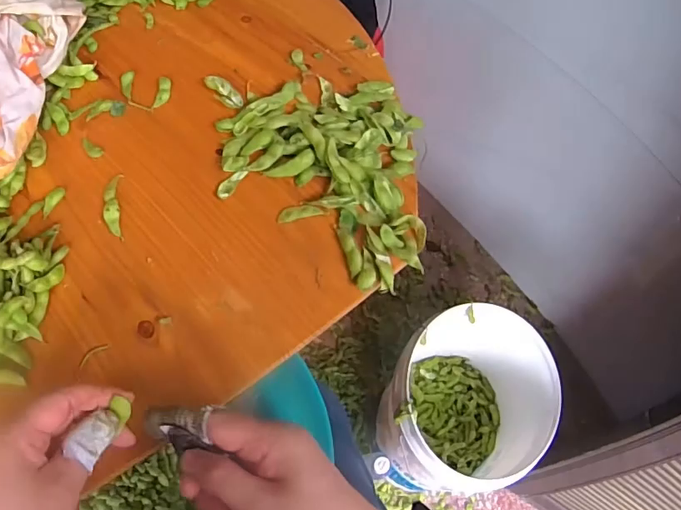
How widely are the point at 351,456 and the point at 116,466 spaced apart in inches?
14.05

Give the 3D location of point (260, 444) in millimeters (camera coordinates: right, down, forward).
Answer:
(-40, 105, 269)

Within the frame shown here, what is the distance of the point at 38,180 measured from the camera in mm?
431

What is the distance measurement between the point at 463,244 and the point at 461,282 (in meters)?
0.136

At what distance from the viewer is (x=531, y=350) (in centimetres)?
92.4

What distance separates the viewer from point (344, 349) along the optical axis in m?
1.249

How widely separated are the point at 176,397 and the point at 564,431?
1.339 m

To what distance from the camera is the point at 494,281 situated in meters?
1.485

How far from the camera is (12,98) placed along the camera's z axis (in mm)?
402

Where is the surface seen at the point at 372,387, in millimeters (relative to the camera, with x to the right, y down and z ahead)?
(86, 302, 1180)

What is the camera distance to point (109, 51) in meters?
0.535

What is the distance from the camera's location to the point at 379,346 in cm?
126.9

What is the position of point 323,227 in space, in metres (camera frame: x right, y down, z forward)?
(-0.015, -0.024, 0.448)

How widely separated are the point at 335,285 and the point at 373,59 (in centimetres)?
30.4

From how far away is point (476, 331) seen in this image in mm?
959

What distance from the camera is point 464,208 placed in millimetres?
1350
